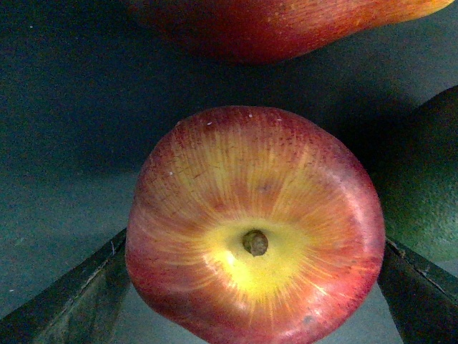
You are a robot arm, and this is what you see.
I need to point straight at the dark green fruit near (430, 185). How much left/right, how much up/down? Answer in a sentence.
To line the gripper up with the dark green fruit near (430, 185), it should move 5.0 cm right and 2.7 cm up.

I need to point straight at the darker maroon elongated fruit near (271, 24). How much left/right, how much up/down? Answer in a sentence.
To line the gripper up with the darker maroon elongated fruit near (271, 24), it should move 0.2 cm right and 6.7 cm up.

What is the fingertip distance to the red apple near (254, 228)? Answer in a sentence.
Measured at the fingertips, my distance to the red apple near (254, 228) is 3.3 cm.

